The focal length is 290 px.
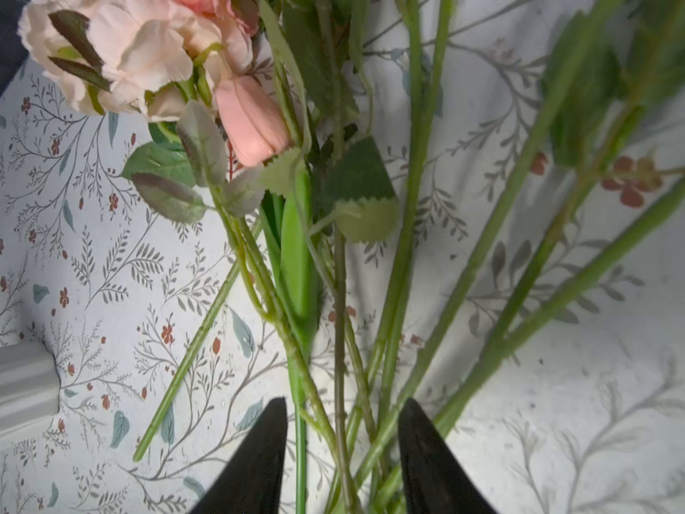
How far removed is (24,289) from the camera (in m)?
0.296

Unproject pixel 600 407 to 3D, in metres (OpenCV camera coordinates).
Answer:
(0.097, 0.053, 0.108)

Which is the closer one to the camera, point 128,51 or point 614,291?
point 614,291

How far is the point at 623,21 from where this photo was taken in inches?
3.92

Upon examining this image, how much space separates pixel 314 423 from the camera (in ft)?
0.502

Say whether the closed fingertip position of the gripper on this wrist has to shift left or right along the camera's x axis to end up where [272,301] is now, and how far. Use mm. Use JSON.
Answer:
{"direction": "left", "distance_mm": 32}

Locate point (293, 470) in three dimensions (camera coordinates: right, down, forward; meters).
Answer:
(-0.028, 0.113, 0.165)

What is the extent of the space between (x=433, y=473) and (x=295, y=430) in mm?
118

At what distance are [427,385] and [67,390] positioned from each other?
0.321 meters

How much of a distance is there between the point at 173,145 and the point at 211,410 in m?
0.159

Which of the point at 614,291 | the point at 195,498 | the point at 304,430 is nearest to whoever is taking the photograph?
the point at 614,291

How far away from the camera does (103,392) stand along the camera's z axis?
0.788ft

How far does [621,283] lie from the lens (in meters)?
0.104

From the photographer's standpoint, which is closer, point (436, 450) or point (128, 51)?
point (436, 450)

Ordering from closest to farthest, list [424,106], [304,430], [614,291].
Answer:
1. [614,291]
2. [424,106]
3. [304,430]

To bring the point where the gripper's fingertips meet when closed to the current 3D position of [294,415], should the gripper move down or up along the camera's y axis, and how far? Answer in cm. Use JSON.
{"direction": "down", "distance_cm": 3.5}

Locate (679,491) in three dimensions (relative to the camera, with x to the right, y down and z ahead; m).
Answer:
(0.116, 0.075, 0.100)

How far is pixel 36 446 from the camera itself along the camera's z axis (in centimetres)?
28.8

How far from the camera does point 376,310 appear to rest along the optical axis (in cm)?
14.3

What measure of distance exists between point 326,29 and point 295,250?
0.285ft

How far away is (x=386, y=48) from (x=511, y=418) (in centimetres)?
16.7

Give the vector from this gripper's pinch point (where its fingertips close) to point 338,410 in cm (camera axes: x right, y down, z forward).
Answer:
(-0.1, 1.7, 3.7)

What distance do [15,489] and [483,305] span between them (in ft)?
1.609

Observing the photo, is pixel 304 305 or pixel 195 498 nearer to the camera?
pixel 304 305

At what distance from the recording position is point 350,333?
13.7 centimetres

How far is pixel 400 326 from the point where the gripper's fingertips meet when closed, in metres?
0.052

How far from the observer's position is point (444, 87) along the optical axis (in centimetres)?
12.8
